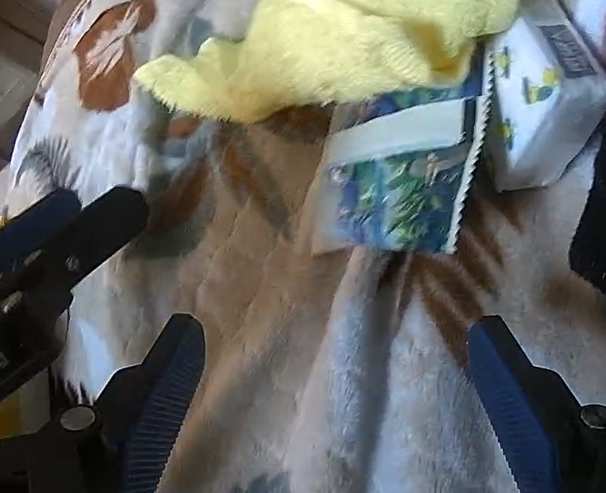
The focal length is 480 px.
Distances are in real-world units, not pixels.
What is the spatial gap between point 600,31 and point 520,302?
89mm

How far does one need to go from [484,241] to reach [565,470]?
10.0cm

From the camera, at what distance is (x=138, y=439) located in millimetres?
80

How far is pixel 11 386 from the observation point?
0.11m

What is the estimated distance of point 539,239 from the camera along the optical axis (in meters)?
0.14

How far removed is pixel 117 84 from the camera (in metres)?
0.31

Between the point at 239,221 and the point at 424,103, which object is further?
the point at 239,221

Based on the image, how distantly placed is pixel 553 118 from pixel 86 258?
0.15m

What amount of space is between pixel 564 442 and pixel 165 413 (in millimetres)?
77

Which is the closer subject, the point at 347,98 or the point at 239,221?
the point at 347,98

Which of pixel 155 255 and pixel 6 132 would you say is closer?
pixel 155 255

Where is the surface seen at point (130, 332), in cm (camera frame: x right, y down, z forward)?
(-9.1, 4.7, 24.0)

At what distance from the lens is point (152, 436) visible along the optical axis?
86mm

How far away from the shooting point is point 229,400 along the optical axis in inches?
7.82

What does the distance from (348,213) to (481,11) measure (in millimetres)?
81

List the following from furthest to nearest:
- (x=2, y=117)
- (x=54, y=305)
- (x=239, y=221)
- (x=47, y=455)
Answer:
(x=2, y=117) → (x=239, y=221) → (x=54, y=305) → (x=47, y=455)

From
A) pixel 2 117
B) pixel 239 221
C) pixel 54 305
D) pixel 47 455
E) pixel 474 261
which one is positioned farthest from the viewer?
pixel 2 117

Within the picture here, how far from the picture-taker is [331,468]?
15.9cm

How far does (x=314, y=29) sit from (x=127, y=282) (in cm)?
16.7

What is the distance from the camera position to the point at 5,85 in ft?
4.47

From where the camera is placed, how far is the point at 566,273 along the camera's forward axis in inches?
5.36

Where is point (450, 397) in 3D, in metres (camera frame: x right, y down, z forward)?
(0.046, 0.049, 0.144)

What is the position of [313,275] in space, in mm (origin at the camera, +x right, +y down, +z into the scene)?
(4, 11, 190)
